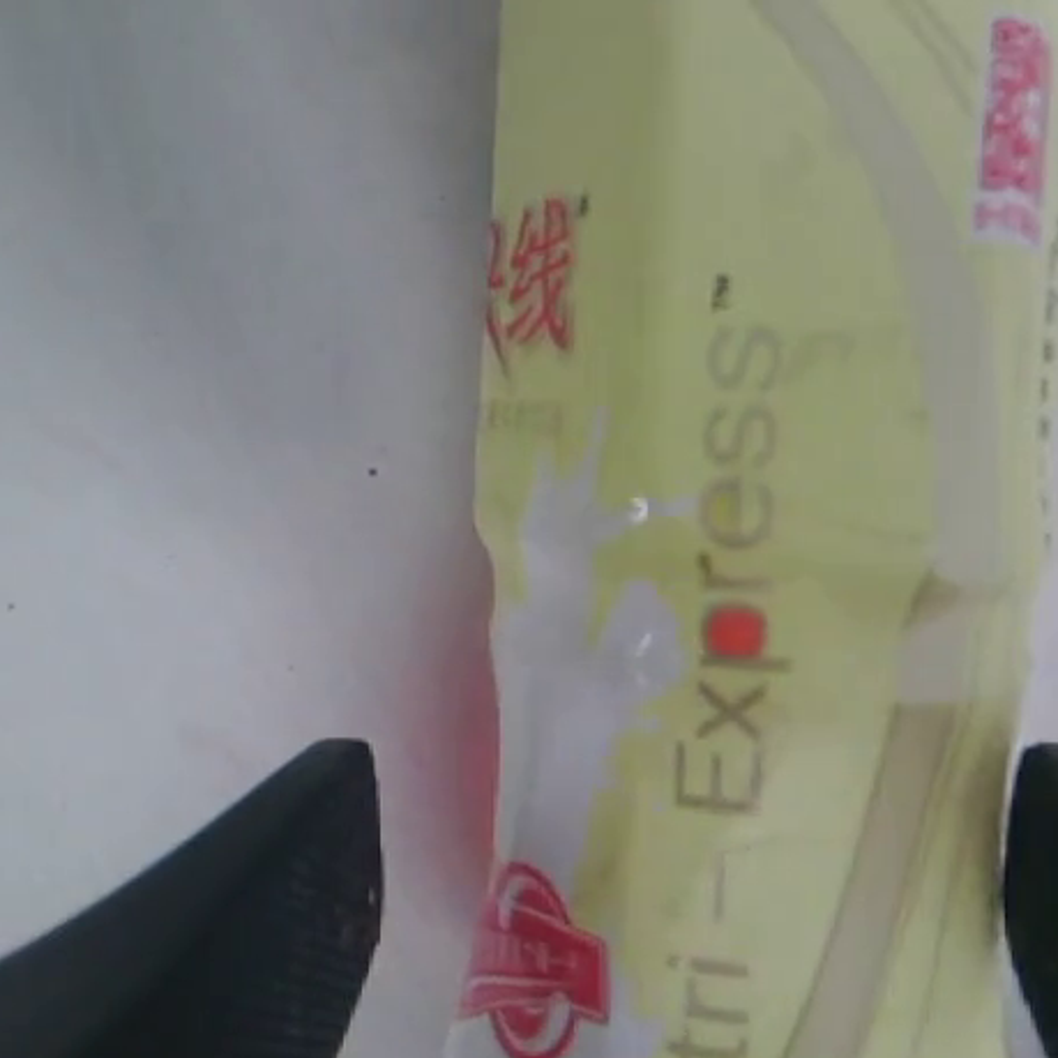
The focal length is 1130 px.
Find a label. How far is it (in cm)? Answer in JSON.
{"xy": [752, 579], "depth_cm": 10.0}
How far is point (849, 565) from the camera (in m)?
0.10
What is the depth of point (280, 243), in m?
0.15
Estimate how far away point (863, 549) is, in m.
0.10
